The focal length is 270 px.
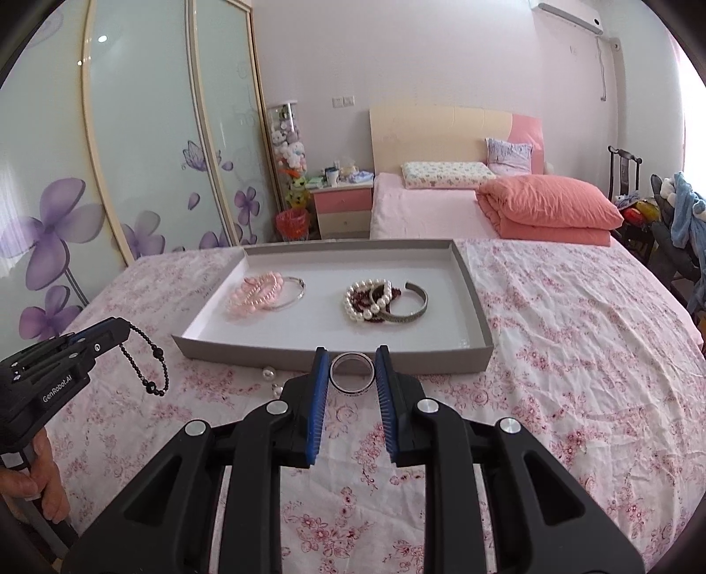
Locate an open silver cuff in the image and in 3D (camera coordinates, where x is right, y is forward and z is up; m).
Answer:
(408, 305), at (0.063, 0.302, -0.021)

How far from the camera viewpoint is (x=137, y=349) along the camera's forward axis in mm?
277

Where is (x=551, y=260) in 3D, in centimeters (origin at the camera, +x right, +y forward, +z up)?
(31.9, 35.2, 4.2)

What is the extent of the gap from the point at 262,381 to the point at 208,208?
1.469 metres

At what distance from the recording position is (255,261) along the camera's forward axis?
411mm

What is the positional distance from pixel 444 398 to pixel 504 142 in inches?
85.61

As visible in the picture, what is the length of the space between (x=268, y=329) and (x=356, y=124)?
2.073 metres

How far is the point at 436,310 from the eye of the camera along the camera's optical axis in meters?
0.290

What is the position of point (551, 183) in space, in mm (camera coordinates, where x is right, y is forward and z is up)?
(922, 945, 479)

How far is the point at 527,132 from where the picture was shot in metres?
1.617

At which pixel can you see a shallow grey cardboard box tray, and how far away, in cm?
(479,309), 24.2 cm

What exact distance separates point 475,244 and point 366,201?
1584 millimetres

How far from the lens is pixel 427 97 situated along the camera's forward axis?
5.530ft

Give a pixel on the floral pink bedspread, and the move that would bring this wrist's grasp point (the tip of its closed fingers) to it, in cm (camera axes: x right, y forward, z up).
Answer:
(574, 353), offset (22.7, 7.6, -3.3)

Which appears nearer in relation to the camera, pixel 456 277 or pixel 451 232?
pixel 456 277

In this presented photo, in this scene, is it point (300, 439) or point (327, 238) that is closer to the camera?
point (300, 439)

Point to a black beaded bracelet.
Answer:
(150,367)

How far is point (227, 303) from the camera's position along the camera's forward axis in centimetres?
34.0

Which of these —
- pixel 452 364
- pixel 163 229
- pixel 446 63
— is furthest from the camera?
pixel 446 63

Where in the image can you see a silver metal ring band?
(352,373)

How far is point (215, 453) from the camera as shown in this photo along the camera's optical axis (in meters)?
0.061

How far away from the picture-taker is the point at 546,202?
34.88 inches
